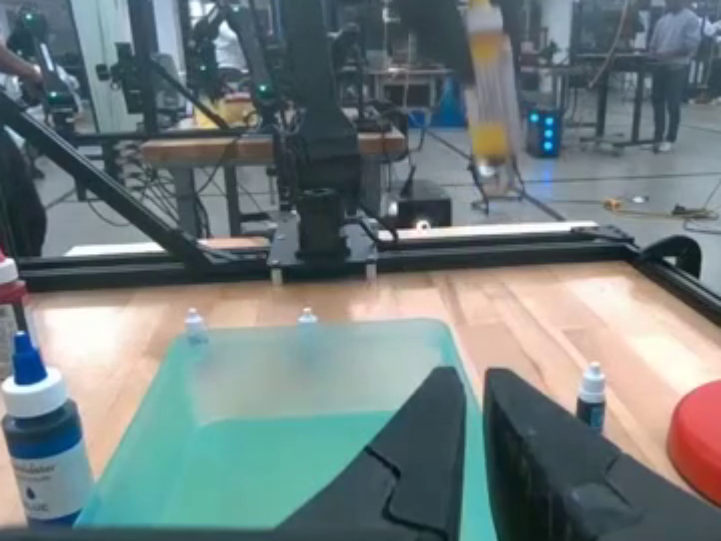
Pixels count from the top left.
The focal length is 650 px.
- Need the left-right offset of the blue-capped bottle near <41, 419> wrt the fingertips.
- 16.9 cm left
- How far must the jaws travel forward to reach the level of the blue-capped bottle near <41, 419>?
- 14.7 cm
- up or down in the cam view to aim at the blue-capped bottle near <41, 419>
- Down
